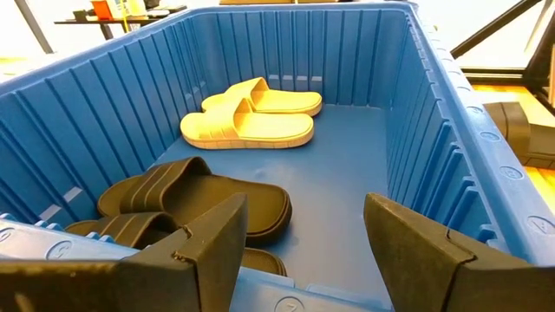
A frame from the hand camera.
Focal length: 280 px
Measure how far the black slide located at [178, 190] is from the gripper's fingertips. Around 28.9 cm to the black slide located at [178, 190].
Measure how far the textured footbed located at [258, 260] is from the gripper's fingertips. Around 20.4 cm to the textured footbed located at [258, 260].
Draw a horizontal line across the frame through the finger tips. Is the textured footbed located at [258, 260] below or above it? In the frame, the textured footbed located at [258, 260] is below the finger tips.
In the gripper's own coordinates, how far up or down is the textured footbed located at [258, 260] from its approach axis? The up/down offset of the textured footbed located at [258, 260] from the tool axis, in the tool frame, is 14.4 cm down.
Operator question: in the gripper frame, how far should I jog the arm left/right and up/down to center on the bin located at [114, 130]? To center the bin located at [114, 130] on the tool axis, the gripper moves 24.3 cm left and 4.1 cm down.
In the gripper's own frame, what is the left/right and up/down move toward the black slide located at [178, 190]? The alignment correction needed for the black slide located at [178, 190] in the end effector's frame is 14.2 cm left and 10.6 cm down.
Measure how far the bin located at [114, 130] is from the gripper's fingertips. Around 37.6 cm to the bin located at [114, 130].
